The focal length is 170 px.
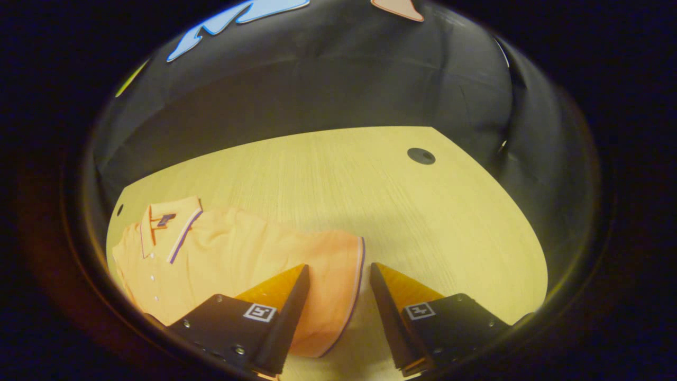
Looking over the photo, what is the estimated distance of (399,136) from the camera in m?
0.315

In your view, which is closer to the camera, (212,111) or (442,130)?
(212,111)

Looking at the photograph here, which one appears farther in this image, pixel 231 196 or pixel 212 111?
pixel 212 111

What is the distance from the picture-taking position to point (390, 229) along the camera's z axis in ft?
0.560

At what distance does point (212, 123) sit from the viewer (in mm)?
254

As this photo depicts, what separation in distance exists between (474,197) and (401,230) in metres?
0.147

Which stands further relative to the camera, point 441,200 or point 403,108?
point 403,108

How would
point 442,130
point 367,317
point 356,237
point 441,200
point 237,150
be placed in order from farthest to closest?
point 442,130, point 237,150, point 441,200, point 356,237, point 367,317

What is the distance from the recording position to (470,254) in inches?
5.48

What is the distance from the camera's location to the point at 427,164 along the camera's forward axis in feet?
0.813

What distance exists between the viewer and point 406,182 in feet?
0.722

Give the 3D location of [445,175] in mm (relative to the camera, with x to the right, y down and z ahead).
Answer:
(168, -35, 230)

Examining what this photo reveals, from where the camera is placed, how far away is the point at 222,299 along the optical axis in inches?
2.33

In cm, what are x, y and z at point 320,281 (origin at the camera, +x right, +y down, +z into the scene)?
(-1.7, 8.9, 13.4)

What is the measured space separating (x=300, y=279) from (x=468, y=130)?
522 mm

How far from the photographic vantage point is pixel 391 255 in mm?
150

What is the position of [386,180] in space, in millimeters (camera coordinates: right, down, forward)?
(64, -23, 223)

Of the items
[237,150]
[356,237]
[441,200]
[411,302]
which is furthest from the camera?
[237,150]

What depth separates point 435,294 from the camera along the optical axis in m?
0.079

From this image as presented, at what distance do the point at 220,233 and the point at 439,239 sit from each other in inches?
9.77

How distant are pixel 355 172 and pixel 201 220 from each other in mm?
229

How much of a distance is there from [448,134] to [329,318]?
1.642 feet

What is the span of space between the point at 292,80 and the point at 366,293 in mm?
378
